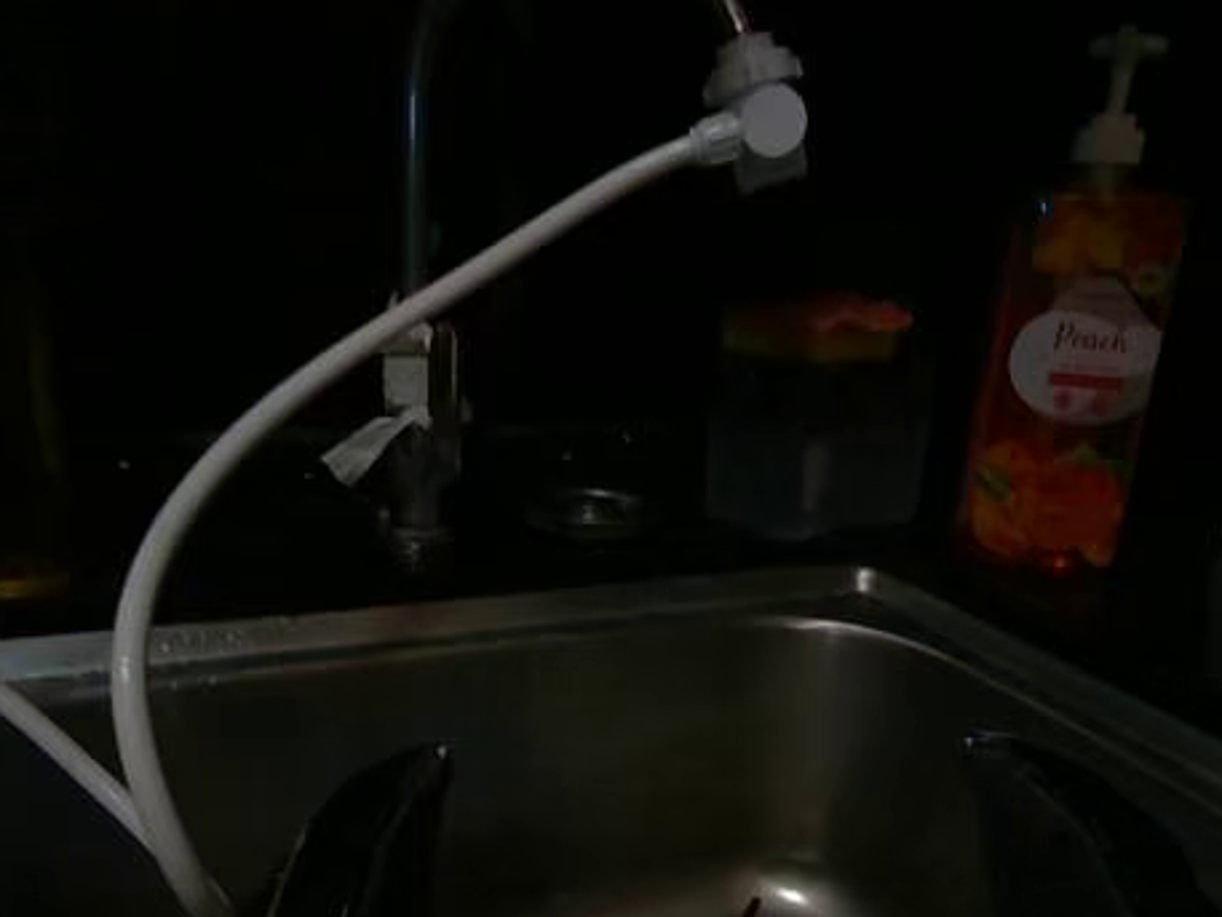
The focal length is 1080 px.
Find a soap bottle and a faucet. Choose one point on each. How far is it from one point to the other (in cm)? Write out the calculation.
Soap bottle: at (1086, 295), depth ≈ 56.0 cm
Faucet: at (421, 364), depth ≈ 52.6 cm
Difference in the image plane ≈ 34.2 cm
Depth difference = 56.0 − 52.6 = 3.4 cm
Straight-line distance = √(difference in the image plane² + depth difference²) = √(34.2² + 3.4²) = 34.4 cm
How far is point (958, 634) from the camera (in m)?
0.586
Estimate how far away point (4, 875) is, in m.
0.458
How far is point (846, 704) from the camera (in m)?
0.609
